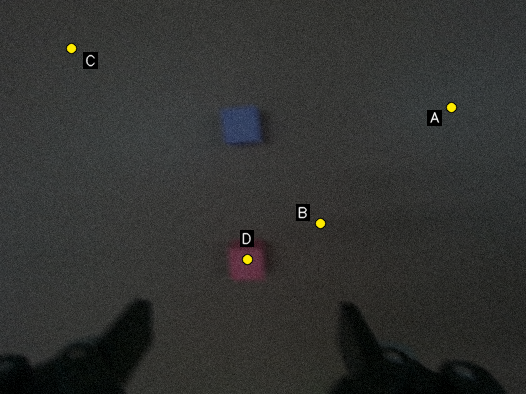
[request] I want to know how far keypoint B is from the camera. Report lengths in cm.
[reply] I'd say 61.3 centimetres.
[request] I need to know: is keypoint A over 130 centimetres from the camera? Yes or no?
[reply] No
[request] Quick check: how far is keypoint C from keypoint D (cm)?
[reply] 50.5 centimetres
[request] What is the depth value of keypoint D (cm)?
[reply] Approximately 57.3 centimetres.
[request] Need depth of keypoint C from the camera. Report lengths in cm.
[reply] 58.1 centimetres.
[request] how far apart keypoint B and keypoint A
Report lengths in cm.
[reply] approx 31.7 centimetres
